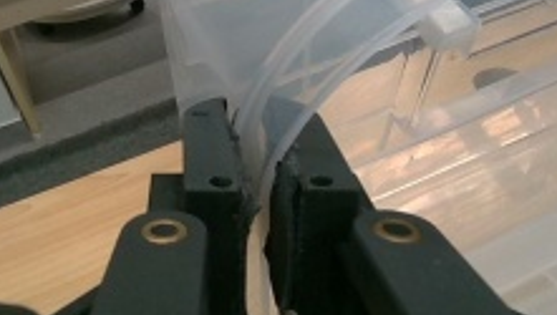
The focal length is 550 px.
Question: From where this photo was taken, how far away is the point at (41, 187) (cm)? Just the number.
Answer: 130.3

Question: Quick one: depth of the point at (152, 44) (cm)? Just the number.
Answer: 173.2

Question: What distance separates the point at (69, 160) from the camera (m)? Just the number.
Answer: 1.372

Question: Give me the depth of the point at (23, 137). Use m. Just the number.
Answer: 1.407

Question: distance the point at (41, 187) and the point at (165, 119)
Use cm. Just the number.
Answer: 37.2

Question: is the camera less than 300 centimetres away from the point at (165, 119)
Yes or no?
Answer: yes

